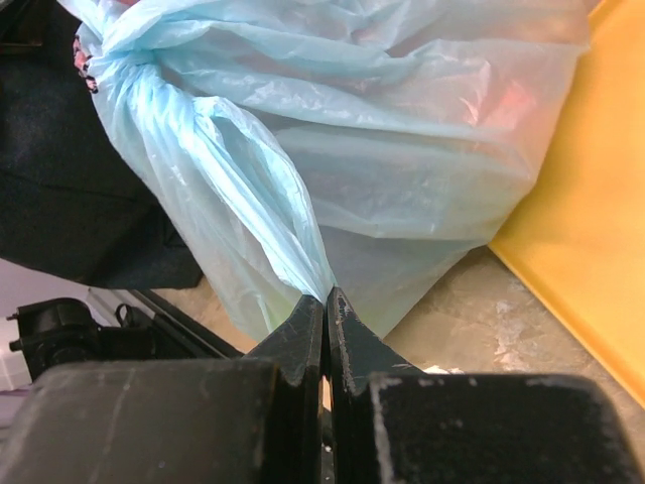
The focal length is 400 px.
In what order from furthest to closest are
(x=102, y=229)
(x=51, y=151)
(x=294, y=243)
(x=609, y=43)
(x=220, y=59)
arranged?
(x=102, y=229) → (x=51, y=151) → (x=609, y=43) → (x=220, y=59) → (x=294, y=243)

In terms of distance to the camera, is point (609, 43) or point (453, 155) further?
point (609, 43)

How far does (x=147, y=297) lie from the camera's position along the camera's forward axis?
57.1 cm

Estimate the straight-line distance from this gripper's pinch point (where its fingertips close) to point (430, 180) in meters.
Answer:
0.09

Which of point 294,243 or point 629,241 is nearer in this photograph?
point 294,243

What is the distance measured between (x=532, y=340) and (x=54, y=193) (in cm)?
38.2

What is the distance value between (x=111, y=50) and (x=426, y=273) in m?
0.19

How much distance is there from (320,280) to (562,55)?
0.18m

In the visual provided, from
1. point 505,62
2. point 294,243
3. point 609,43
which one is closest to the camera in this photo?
point 294,243

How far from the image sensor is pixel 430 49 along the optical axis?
0.622ft

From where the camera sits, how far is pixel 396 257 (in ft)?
0.73

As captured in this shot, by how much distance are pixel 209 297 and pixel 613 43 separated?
1.420ft

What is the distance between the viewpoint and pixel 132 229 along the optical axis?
40.2 cm

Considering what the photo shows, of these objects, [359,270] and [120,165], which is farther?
[120,165]

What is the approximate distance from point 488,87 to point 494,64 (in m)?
0.01

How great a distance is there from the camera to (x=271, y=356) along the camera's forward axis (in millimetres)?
83

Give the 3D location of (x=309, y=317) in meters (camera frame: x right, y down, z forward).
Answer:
(-0.006, 0.019, 0.110)

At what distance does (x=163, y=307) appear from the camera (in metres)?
0.54

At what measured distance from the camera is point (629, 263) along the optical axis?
0.699 feet

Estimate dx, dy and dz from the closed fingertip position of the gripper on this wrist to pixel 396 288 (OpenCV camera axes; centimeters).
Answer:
(4.1, 0.6, 8.8)

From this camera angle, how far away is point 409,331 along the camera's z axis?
0.29 meters

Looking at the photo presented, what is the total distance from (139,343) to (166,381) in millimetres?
517

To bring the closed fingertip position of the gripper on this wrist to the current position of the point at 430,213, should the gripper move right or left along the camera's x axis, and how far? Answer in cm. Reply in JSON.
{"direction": "right", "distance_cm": 5.4}

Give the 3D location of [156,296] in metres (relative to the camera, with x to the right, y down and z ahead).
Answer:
(-0.245, 0.069, 0.557)

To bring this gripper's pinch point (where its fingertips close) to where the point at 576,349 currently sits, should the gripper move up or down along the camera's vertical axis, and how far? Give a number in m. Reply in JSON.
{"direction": "down", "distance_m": 0.039}

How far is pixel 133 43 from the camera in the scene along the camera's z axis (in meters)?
0.15

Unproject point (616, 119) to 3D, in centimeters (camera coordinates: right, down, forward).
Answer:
(16.8, -7.6, 23.1)
